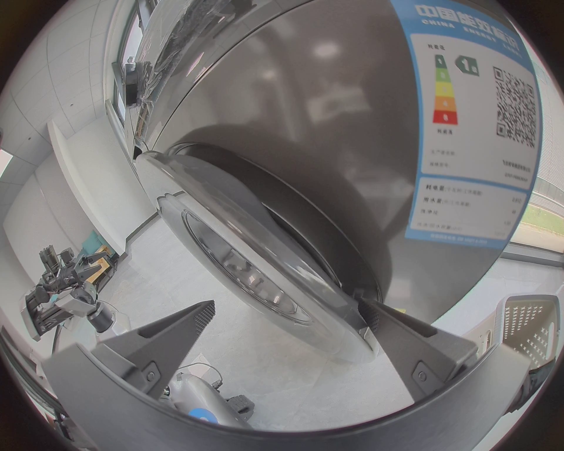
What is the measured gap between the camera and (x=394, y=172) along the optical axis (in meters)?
0.055

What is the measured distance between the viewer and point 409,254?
0.076m

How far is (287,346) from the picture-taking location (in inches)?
20.08

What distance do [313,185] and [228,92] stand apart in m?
0.071

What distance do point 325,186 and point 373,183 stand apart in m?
0.025

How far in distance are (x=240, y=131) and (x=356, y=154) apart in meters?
0.067

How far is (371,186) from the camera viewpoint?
0.065m

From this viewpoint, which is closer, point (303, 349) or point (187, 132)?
point (187, 132)

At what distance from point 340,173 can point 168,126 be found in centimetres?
15.9

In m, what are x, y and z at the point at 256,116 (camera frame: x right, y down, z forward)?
(-0.014, -0.057, 0.069)

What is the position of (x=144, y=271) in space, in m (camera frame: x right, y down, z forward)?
(-1.536, 0.512, 1.305)

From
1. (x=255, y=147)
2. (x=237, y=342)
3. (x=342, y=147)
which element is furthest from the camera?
(x=237, y=342)

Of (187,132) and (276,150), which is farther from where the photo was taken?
(187,132)

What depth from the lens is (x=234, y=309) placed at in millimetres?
713

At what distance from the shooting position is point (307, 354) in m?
0.464

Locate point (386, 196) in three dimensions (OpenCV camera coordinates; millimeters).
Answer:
(49, -14, 64)

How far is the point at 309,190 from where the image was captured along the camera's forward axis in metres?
0.087

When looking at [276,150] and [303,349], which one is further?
[303,349]

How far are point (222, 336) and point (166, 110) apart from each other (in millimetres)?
837

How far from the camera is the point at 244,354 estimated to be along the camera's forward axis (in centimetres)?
51.8

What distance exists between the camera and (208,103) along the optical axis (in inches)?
2.93

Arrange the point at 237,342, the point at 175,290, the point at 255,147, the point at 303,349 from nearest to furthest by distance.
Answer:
the point at 255,147 → the point at 303,349 → the point at 237,342 → the point at 175,290

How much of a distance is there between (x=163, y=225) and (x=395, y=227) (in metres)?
3.027
